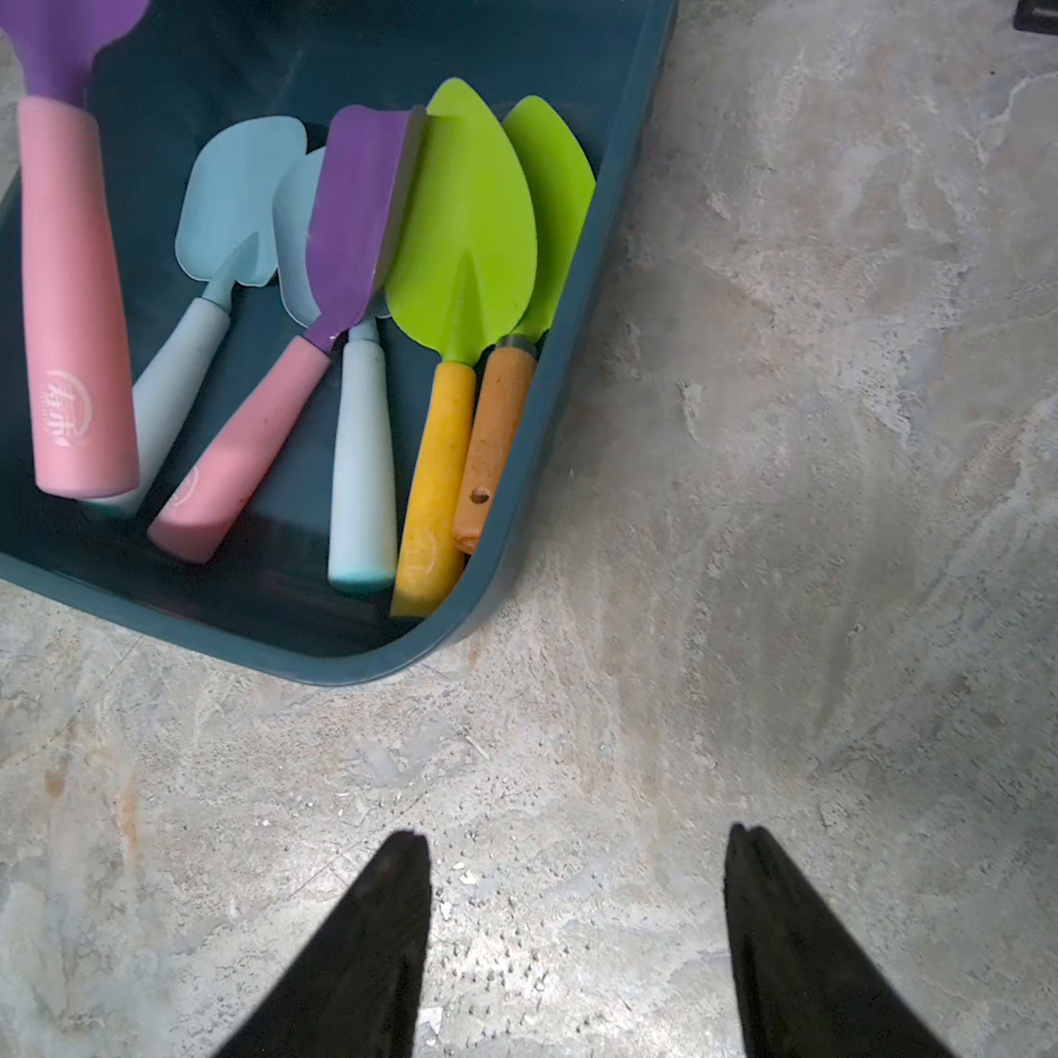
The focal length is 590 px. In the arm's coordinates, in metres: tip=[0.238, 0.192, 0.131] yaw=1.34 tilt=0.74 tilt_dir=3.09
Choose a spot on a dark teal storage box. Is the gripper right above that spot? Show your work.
Dark teal storage box: pixel (290, 654)
Spot straight below the gripper: (616, 772)
Offset right in the picture ~ -0.087 m
Offset up in the picture ~ 0.034 m
Picture right, in the arm's axes = (cos(yaw), sin(yaw)) = (cos(1.34), sin(1.34)) = (0.229, 0.973)
Picture up, in the arm's axes = (-sin(yaw), cos(yaw)) = (-0.973, 0.229)
Move = offset right * picture right + offset up * picture up = -0.087 * (0.229, 0.973) + 0.034 * (-0.973, 0.229) = (-0.053, -0.077) m
Goal = tip + move = (0.238, 0.192) + (-0.053, -0.077) = (0.185, 0.115) m
Length of the move = sqrt((-0.053)**2 + (-0.077)**2) = 0.093 m
Lined up (within 0.02 m)? 0.093 >= 0.02, so no
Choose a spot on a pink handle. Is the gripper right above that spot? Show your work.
Pink handle: pixel (73, 301)
Spot straight below the gripper: (616, 772)
Offset right in the picture ~ -0.161 m
Offset up in the picture ~ 0.134 m
Picture right, in the arm's axes = (cos(yaw), sin(yaw)) = (cos(1.34), sin(1.34)) = (0.229, 0.973)
Picture up, in the arm's axes = (-sin(yaw), cos(yaw)) = (-0.973, 0.229)
Move = offset right * picture right + offset up * picture up = -0.161 * (0.229, 0.973) + 0.134 * (-0.973, 0.229) = (-0.167, -0.126) m
Goal = tip + move = (0.238, 0.192) + (-0.167, -0.126) = (0.071, 0.066) m
Length of the move = sqrt((-0.167)**2 + (-0.126)**2) = 0.209 m
Lined up (within 0.02 m)? 0.209 >= 0.02, so no
